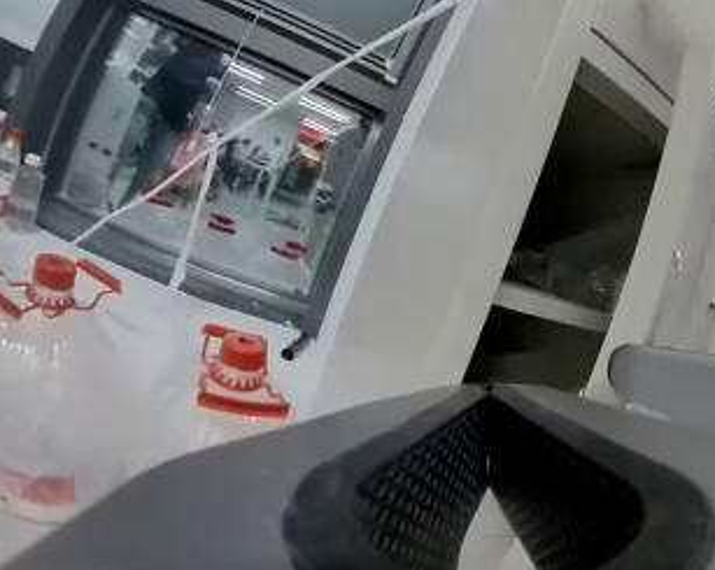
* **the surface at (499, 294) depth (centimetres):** 31.2
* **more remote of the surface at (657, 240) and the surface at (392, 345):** surface at (392, 345)
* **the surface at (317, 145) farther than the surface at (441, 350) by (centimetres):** 70.5
